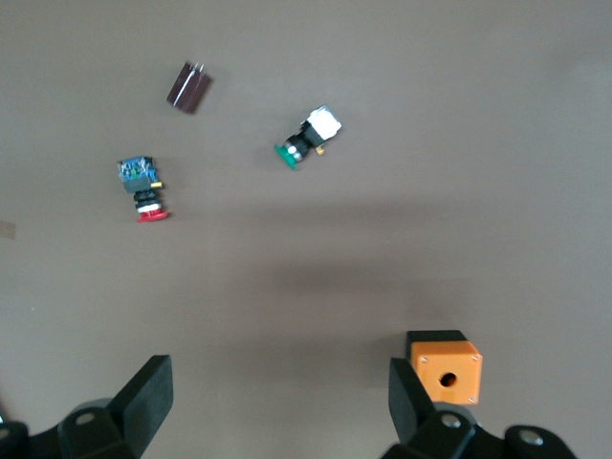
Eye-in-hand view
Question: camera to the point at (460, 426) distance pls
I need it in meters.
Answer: about 0.101 m

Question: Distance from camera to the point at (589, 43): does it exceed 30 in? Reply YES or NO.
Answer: NO

